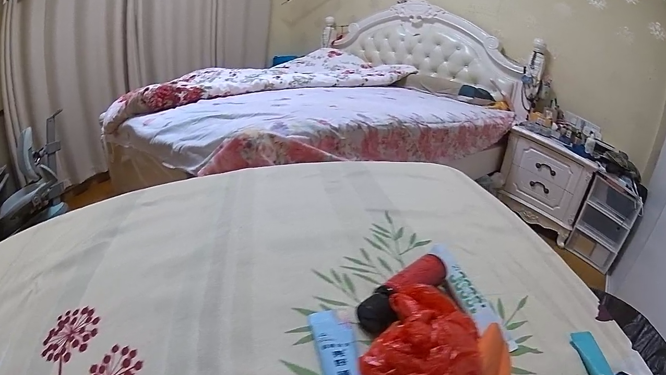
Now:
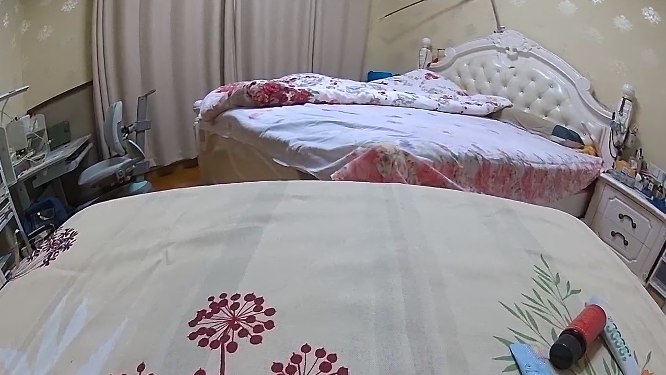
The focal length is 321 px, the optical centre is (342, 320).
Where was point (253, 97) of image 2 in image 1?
[147, 103]
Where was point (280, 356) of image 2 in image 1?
[96, 359]
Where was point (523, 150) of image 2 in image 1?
[419, 112]
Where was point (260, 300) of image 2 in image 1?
[91, 312]
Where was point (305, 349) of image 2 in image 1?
[114, 349]
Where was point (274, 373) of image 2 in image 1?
[90, 374]
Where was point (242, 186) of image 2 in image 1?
[106, 202]
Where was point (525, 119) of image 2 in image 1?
[431, 83]
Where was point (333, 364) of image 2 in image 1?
[132, 360]
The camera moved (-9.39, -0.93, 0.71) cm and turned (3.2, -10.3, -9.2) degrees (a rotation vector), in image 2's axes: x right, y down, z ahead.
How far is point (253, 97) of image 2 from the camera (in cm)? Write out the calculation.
Same point in image 1: (147, 103)
Lens distortion: too large to triangulate
Depth ≈ 99.0 cm
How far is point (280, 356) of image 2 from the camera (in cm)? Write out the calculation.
Same point in image 1: (96, 359)
Lens distortion: too large to triangulate
Depth ≈ 17.7 cm
